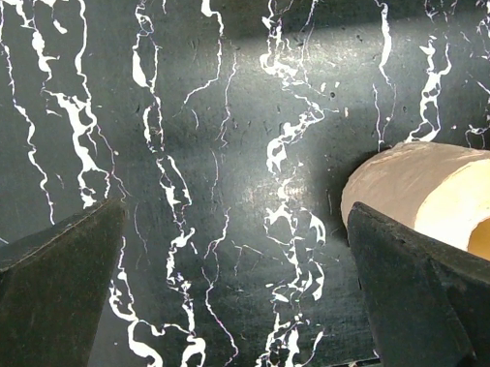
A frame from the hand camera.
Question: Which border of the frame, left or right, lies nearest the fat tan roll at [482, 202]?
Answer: right

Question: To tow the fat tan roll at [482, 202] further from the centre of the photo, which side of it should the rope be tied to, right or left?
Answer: right

